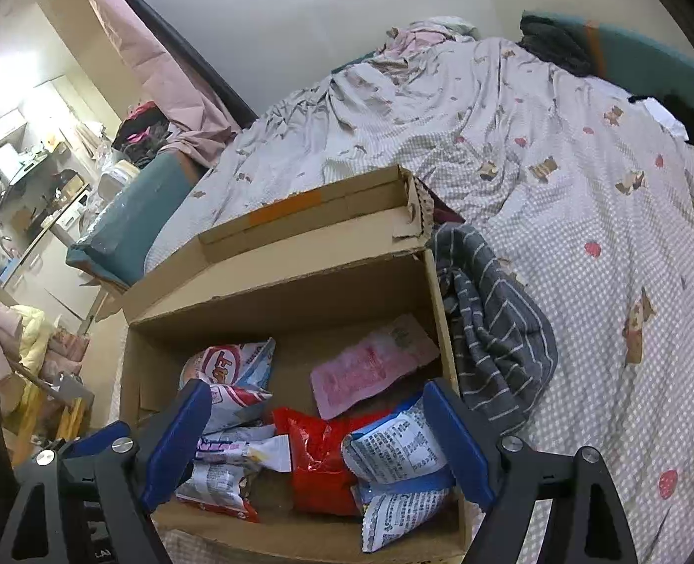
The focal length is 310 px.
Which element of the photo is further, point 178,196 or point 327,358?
point 178,196

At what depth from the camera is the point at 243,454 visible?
0.650 ft

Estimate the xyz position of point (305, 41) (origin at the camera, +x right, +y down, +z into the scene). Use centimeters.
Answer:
(-16.0, -114.6, 111.3)

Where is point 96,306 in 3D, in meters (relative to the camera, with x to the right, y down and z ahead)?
(-2.142, 0.180, 1.970)

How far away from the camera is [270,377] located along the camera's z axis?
285mm

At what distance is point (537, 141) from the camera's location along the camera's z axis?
39.2 centimetres

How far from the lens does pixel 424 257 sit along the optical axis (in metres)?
0.184

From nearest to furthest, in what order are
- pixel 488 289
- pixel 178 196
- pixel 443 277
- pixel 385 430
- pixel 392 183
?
pixel 385 430 → pixel 488 289 → pixel 443 277 → pixel 392 183 → pixel 178 196

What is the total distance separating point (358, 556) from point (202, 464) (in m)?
0.155

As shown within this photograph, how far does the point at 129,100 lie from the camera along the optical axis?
1049 millimetres

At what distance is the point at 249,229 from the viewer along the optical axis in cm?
38.0

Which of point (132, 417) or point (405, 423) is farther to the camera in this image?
point (132, 417)

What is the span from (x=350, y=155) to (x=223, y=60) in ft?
3.809

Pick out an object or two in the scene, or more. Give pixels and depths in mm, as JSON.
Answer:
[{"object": "red bag", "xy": [324, 457], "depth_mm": 189}, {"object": "pink pouch", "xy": [369, 370], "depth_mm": 256}, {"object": "grey striped cloth", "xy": [493, 326], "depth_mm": 224}, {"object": "open cardboard box", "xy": [280, 287], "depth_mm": 209}]

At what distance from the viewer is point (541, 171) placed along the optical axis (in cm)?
35.5

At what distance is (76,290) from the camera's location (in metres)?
1.829

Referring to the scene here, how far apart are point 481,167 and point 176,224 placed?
2.003 feet

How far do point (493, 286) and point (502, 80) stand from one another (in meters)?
0.739
